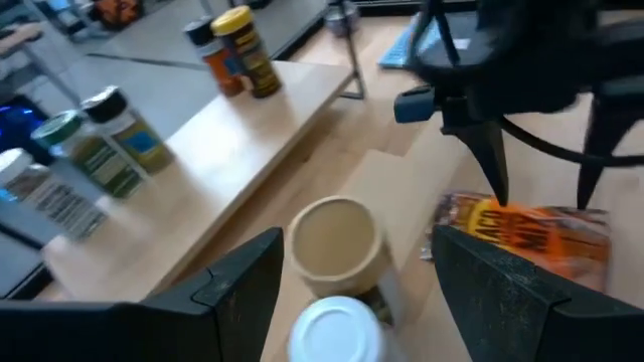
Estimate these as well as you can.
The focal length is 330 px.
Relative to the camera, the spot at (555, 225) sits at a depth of 10 inches.
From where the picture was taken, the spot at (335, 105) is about 19 inches away.
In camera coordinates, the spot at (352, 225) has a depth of 8 inches.
